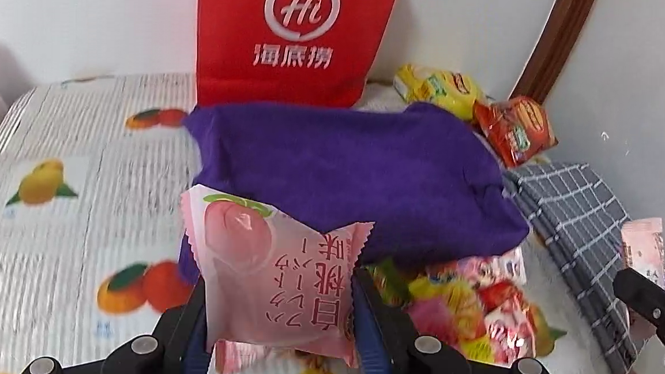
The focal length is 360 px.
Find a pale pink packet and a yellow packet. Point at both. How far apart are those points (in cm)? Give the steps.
Pale pink packet: at (276, 277), depth ≈ 11.1 cm
Yellow packet: at (452, 92), depth ≈ 51.7 cm
Difference in the image plane ≈ 33.2 cm
Depth difference = 51.7 − 11.1 = 40.6 cm
Total distance = √(difference in the image plane² + depth difference²) = √(33.2² + 40.6²) = 52.4 cm
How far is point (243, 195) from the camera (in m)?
0.350
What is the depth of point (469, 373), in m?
0.062
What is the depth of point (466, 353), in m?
0.225
